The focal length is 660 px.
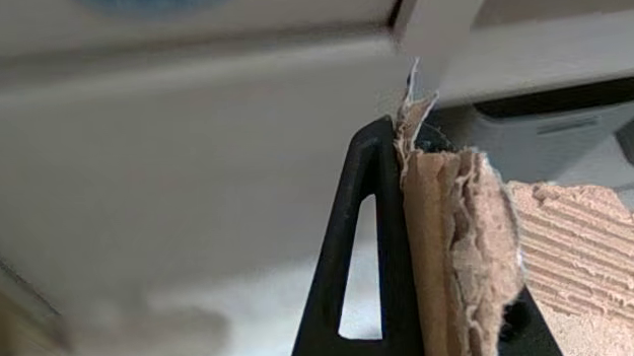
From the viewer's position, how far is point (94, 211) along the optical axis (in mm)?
610

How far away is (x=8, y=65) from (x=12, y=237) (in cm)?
27.5

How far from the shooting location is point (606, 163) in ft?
3.46

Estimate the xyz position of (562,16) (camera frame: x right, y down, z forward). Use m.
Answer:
(0.244, -0.161, 0.646)

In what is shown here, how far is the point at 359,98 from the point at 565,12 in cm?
27.4

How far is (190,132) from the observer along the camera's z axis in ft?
1.67

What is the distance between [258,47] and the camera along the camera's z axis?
449 mm

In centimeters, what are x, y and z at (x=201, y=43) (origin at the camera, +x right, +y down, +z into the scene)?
(-7.7, -8.9, 43.7)

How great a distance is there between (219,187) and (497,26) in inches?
12.12

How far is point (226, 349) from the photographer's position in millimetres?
915

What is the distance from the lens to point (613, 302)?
0.14m

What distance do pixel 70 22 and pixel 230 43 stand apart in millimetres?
105

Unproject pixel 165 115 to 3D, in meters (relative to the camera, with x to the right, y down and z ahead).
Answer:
(-0.108, -0.045, 0.474)

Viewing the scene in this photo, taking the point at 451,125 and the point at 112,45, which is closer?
the point at 112,45

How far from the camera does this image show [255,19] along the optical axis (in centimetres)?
42.3

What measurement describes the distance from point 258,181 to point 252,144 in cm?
7.9

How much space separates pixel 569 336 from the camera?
13.1cm

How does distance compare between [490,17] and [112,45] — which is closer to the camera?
[112,45]

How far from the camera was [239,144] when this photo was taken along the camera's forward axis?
1.795 ft

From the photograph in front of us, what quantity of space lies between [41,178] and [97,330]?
1.441 ft
